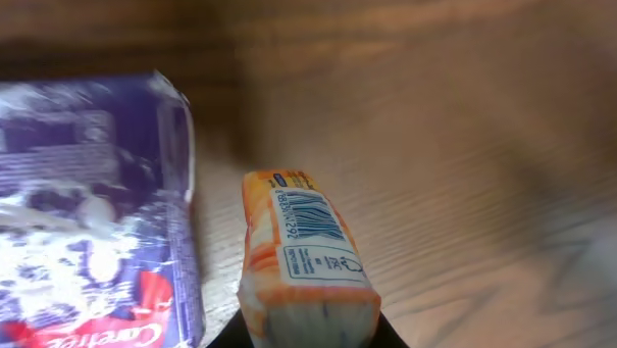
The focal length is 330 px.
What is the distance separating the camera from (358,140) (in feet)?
0.655

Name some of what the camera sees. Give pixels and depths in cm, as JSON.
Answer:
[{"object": "orange snack pack", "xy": [304, 249], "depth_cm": 7.7}]

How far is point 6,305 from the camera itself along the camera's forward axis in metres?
0.116

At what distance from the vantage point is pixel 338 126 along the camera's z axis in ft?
0.643

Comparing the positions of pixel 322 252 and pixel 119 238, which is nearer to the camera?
pixel 322 252

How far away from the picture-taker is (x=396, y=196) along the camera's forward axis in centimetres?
21.0

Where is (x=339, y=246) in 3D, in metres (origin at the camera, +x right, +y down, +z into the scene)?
(0.008, 0.018, 0.082)

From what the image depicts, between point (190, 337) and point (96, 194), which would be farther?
point (190, 337)

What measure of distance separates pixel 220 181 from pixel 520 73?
0.675 ft

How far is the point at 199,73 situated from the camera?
0.175m

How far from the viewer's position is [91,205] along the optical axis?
0.116m

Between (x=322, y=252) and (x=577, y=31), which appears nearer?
(x=322, y=252)

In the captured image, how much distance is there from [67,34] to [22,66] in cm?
2.6

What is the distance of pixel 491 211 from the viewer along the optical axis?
0.228 metres

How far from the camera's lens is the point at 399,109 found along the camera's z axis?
20.3 cm

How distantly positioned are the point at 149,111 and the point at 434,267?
19.6 cm

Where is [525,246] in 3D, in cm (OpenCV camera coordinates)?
(15.8, 5.3, 23.8)

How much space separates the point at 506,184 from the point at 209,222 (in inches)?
7.79
